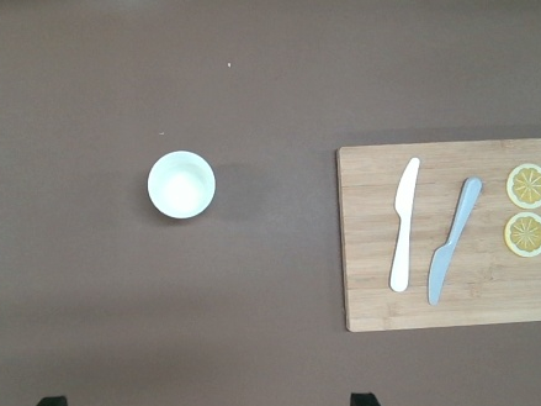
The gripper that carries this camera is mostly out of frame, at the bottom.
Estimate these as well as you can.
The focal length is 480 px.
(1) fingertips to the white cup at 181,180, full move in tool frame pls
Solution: Left: 2.2 inches, up: 2.7 inches and forward: 16.3 inches
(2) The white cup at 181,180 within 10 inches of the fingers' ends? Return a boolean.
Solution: False
